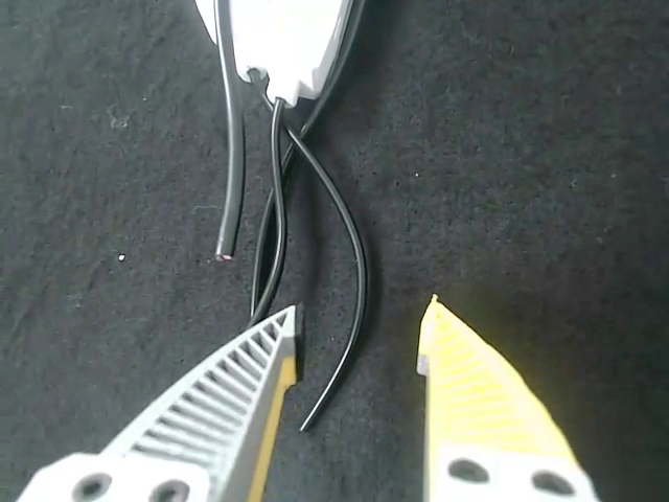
Which of pixel (628, 52) or pixel (38, 229) is the shorter distance from the camera? Answer: Pixel (628, 52)
is the outlet socket at (276, 37) further away than 30 centimetres from cam Answer: No
Estimate the true distance between pixel (628, 52) and the outlet socket at (276, 37). Report lengths in cm. Answer: 10.6 centimetres
